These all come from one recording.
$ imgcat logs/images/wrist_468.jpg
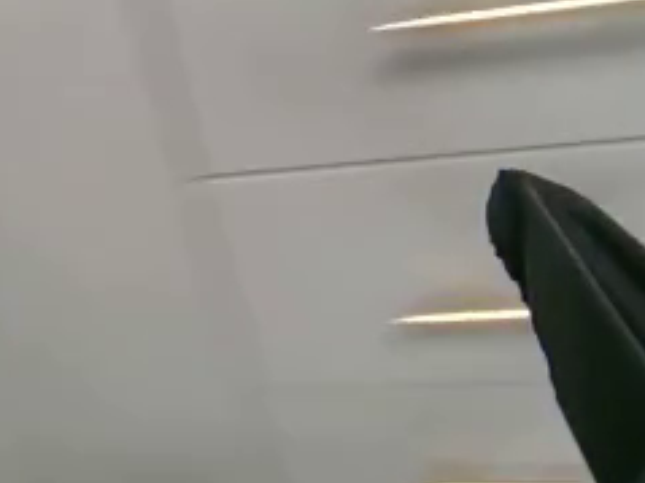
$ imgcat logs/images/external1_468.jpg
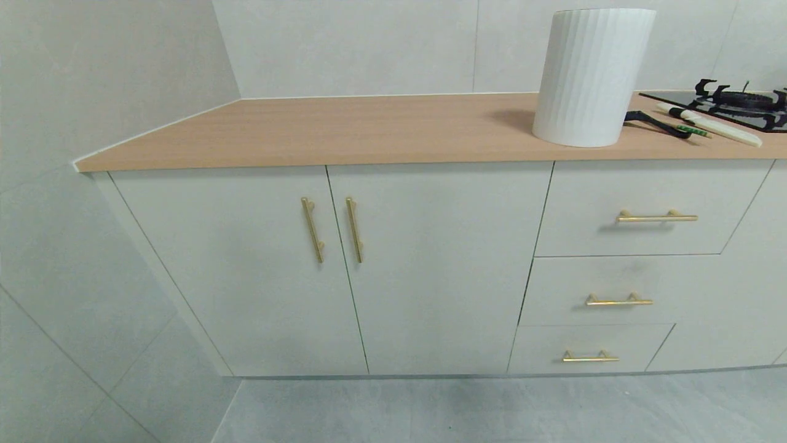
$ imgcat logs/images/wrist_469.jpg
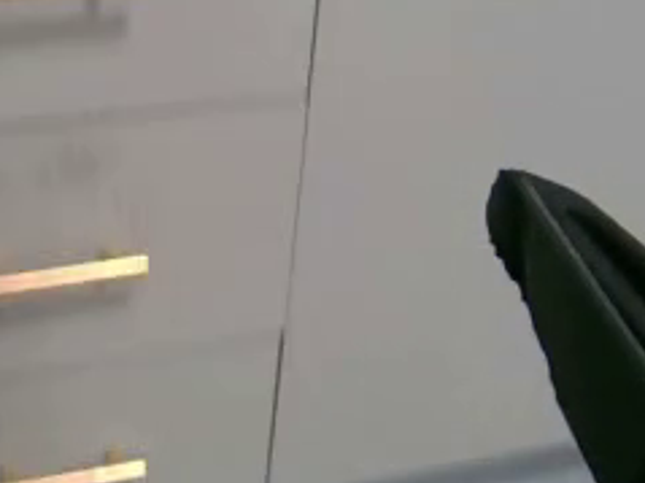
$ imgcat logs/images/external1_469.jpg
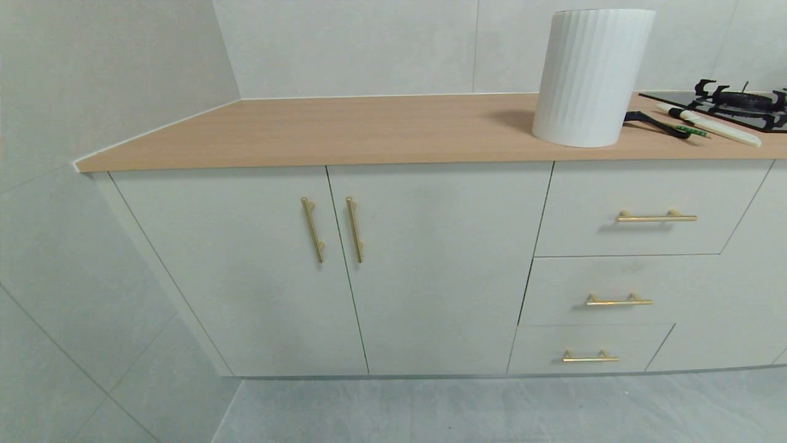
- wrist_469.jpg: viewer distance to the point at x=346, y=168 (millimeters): 742
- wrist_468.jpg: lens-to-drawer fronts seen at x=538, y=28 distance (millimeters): 512
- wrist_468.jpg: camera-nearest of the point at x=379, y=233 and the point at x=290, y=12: point at x=290, y=12
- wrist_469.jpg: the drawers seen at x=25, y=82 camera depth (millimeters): 578
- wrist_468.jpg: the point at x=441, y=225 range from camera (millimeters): 611
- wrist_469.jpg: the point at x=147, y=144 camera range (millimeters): 647
